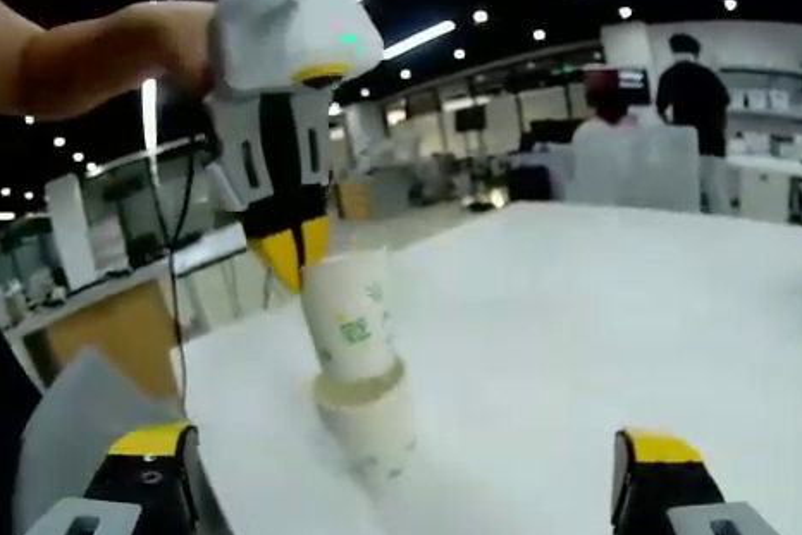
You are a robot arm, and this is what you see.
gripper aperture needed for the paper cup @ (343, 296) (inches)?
about 2.1 inches
